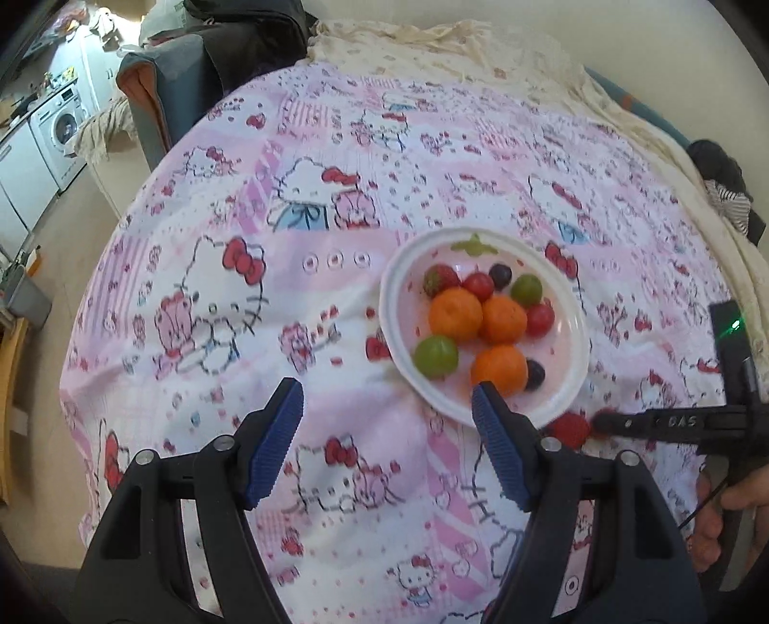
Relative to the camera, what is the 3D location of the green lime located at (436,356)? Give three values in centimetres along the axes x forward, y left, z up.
(20.3, -3.5, -3.3)
